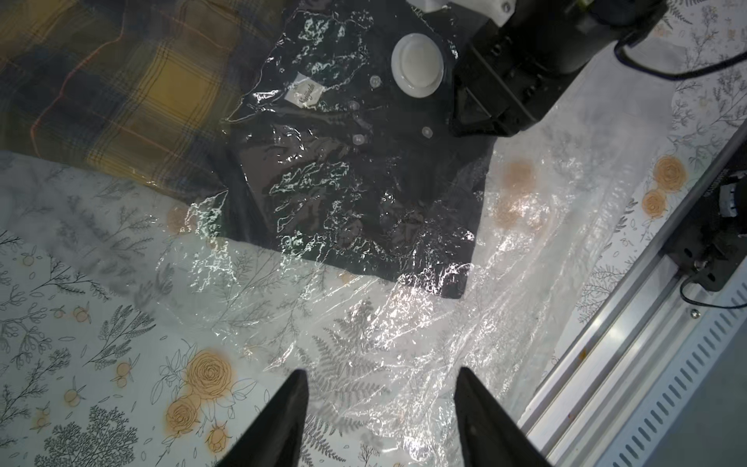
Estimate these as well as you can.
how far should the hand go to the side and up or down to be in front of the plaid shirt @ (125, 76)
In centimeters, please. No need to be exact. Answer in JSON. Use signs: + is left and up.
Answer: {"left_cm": 21, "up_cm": 10}
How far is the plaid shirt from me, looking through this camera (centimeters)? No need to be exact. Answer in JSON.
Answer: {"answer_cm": 22}
